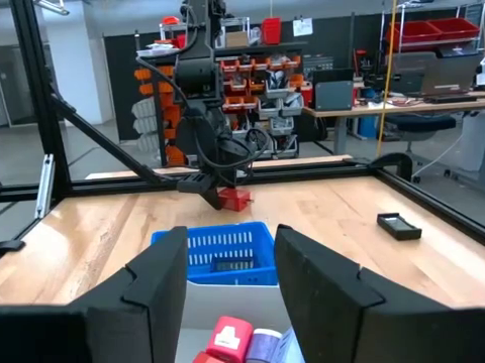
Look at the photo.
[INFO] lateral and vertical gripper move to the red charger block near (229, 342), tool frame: Right 1.6 centimetres; down 17.2 centimetres
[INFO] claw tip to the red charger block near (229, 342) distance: 21.0 centimetres
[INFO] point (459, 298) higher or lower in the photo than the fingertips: Lower
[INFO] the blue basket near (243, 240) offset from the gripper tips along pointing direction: 28.8 centimetres
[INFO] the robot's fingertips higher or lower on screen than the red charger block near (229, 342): Higher
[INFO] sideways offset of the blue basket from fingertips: Right 4.9 centimetres
